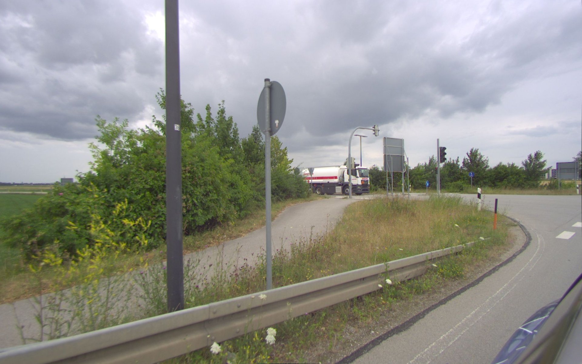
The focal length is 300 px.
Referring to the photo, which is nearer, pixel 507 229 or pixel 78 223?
pixel 78 223

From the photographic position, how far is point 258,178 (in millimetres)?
17627

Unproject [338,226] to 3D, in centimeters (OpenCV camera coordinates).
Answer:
(149, 133, 874)

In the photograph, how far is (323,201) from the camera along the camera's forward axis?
20714 mm

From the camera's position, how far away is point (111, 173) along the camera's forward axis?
659 cm

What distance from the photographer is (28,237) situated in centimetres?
541

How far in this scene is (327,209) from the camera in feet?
50.3

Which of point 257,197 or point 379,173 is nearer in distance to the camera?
point 257,197

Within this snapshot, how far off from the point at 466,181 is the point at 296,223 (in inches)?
1685

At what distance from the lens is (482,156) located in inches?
1861

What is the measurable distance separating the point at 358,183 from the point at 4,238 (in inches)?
1122

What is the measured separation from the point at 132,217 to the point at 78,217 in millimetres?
1027

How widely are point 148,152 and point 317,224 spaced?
5.60 metres

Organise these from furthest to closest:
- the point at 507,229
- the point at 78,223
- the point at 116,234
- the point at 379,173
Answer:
the point at 379,173, the point at 507,229, the point at 116,234, the point at 78,223

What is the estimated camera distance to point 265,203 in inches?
640

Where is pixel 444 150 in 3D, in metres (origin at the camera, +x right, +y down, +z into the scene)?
(9.29, -1.59, 17.72)

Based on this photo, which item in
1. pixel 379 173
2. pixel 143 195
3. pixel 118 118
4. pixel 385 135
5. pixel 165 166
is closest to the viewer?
pixel 143 195

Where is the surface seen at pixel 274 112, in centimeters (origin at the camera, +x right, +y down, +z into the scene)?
(-15, -72, 343)

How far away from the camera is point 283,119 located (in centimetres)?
328

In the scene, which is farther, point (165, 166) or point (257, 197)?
point (257, 197)

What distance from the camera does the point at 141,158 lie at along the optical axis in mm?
7306

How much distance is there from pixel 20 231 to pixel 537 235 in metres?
11.5

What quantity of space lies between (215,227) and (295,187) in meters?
14.8
